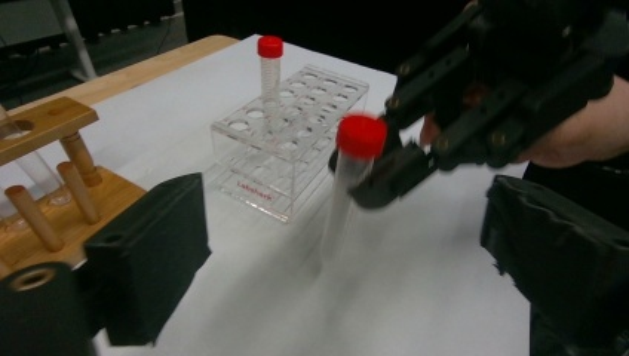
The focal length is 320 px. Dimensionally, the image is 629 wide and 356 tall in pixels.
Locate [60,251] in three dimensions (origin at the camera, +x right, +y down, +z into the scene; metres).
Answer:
(-0.181, 0.052, 0.227)

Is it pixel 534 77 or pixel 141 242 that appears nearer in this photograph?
pixel 141 242

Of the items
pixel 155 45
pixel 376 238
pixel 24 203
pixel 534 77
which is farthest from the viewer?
pixel 155 45

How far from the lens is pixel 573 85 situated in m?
0.130

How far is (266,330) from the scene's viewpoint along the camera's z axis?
8.48 inches

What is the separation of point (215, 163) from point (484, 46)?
0.262 m

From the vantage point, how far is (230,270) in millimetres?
246

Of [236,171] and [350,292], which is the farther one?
[236,171]

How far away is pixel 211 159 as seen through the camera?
339mm

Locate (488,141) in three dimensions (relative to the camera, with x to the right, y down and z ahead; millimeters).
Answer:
(75, -16, 139)

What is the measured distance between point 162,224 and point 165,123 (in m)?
0.341

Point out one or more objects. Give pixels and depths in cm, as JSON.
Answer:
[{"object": "tube", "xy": [356, 140], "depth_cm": 13.5}]

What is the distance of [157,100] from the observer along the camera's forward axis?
41.5 cm

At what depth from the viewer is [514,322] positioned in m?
0.232

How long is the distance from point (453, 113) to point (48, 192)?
302 millimetres

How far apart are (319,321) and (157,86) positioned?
15.04 inches

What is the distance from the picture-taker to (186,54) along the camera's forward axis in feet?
1.873

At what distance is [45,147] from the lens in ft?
1.074
